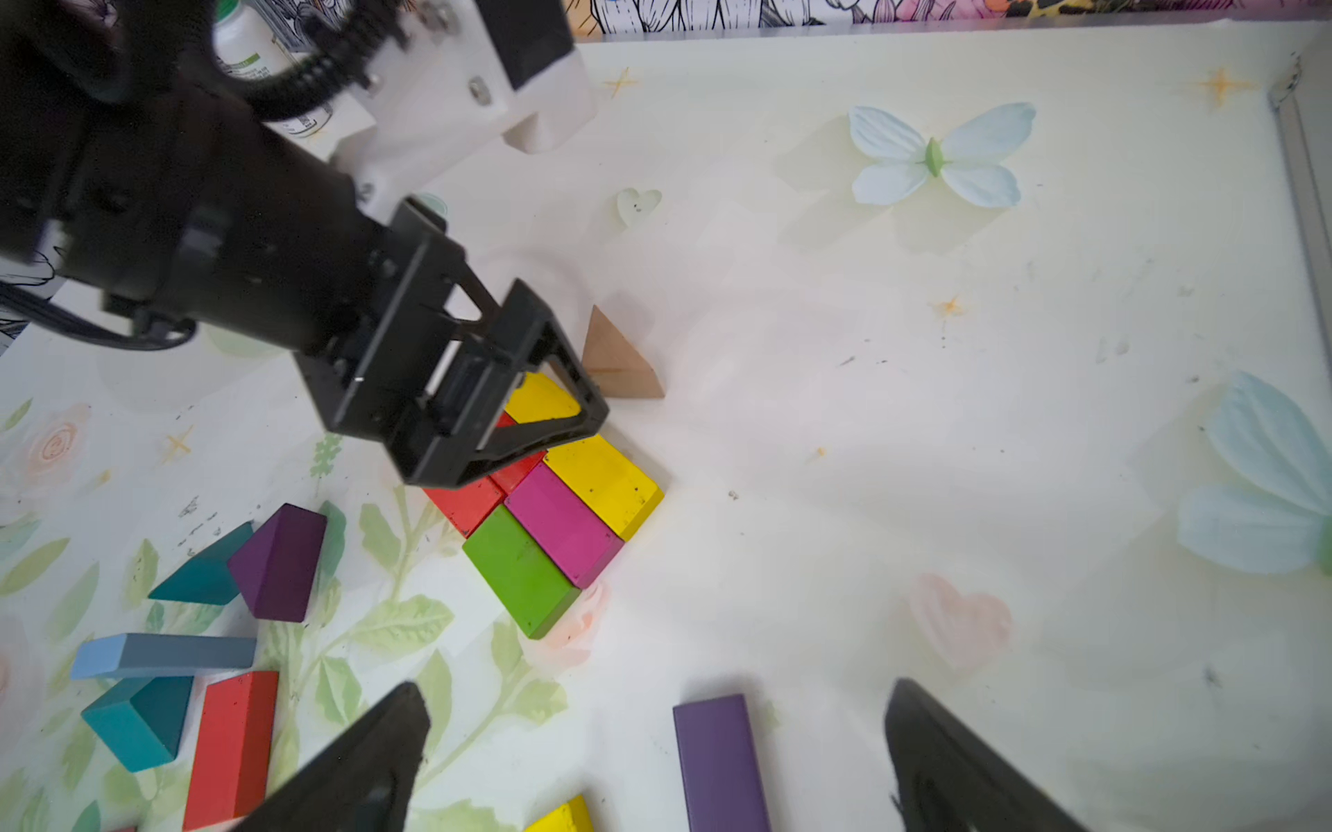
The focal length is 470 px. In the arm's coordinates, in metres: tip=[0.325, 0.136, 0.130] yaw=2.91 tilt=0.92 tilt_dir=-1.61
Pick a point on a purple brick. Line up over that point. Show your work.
Purple brick: pixel (721, 764)
Going straight down, the gripper lands at: (724, 681)
Error right in the image ≈ -0.001 m
Error up in the image ≈ -0.027 m
Image right, in the arm's axes = (cos(yaw), sin(yaw)) = (cos(2.91), sin(2.91)) = (-0.973, 0.230)
Image up, in the arm's axes = (-sin(yaw), cos(yaw)) = (-0.230, -0.973)
Move = error right × image right + error up × image up = -0.001 × (-0.973, 0.230) + (-0.027) × (-0.230, -0.973) = (0.007, 0.026) m
Goal = tip + move = (0.325, 0.136) + (0.007, 0.026) = (0.332, 0.162) m
Length of the move = √(0.007² + 0.026²) = 0.027 m
Already lined up (within 0.02 m)? 0.027 ≥ 0.02, so no
